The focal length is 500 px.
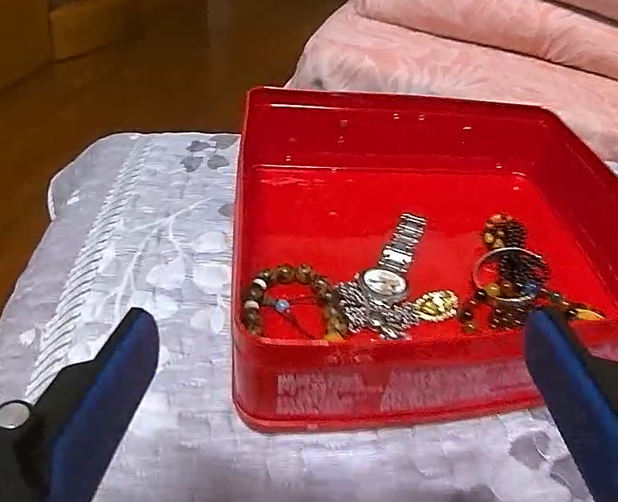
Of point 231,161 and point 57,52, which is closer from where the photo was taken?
point 231,161

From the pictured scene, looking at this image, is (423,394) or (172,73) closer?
(423,394)

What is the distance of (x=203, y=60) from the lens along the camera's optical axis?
180.3cm

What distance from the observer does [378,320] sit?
26.6 cm

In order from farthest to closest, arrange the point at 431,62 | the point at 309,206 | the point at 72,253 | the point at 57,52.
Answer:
1. the point at 57,52
2. the point at 431,62
3. the point at 309,206
4. the point at 72,253

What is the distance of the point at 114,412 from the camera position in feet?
0.302

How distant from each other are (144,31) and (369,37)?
1575 mm

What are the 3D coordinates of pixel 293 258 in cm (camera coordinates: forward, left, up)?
(30.7, 1.0, -0.5)

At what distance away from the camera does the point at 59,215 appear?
31.7 cm

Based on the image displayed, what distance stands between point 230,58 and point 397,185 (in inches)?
66.25

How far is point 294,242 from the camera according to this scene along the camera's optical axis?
0.320 meters

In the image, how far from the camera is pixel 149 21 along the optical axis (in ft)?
6.806

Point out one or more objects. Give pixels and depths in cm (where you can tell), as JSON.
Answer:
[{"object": "silver watch", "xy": [390, 262], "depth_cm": 30.3}, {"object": "brown bead bracelet", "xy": [285, 288]}, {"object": "gold pendant", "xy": [436, 304], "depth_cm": 27.8}, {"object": "red tin box", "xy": [423, 381], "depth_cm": 19.5}]

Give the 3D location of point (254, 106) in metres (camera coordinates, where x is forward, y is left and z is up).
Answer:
(0.342, 0.040, 0.102)

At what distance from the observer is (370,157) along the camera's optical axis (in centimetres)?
38.2

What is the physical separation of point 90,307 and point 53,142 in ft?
4.024

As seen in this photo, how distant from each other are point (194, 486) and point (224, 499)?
1.4 centimetres

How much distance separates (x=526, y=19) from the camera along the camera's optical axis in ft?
2.617
